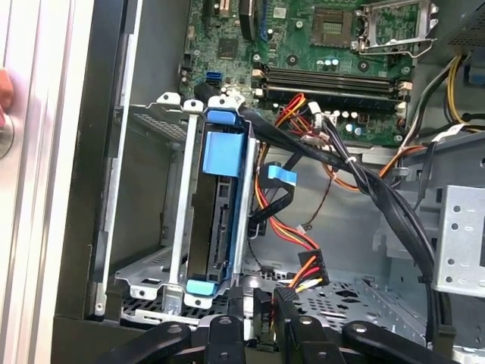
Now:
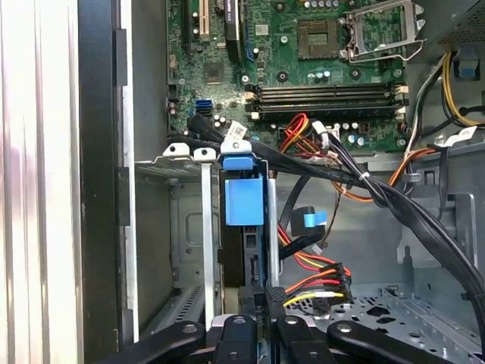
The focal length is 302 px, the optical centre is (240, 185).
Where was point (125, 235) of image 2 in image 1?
[111, 166]
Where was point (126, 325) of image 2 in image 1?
[100, 245]
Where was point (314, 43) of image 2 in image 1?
[327, 31]
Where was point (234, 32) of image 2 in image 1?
[247, 6]
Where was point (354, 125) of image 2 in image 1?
[353, 114]
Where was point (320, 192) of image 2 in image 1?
[312, 176]
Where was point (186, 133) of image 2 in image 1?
hidden
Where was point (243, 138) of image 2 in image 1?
[240, 107]
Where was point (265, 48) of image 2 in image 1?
[280, 31]
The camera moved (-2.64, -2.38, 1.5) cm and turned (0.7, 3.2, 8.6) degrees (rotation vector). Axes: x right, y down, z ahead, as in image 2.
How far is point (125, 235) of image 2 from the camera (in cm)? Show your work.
Same point in image 1: (111, 166)
Lens distortion: small
With the camera's turn undone = (111, 166) rotated by (-0.7, -3.2, -8.6) degrees = (89, 191)
Disparity in y = 191 - 235 = -44 px
Pixels from centre = 191 - 185 = 6 px
Depth = (focal length * move down - pixels from centre * move ahead) / disparity = (302 * (-2.38) - 6 * 1.5) / (-44) = (-718.76 - 9) / (-44) = -727.76 / (-44) = 16.5 cm
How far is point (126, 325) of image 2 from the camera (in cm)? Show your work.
Same point in image 1: (100, 245)
Lens distortion: small
With the camera's turn undone = (100, 245) rotated by (-0.7, -3.2, -8.6) degrees = (90, 273)
Disparity in y = 273 - 325 = -52 px
Pixels from centre = 273 - 185 = 88 px
Depth = (focal length * move down - pixels from centre * move ahead) / disparity = (302 * (-2.38) - 88 * 1.5) / (-52) = (-718.76 - 132) / (-52) = -850.76 / (-52) = 16.4 cm
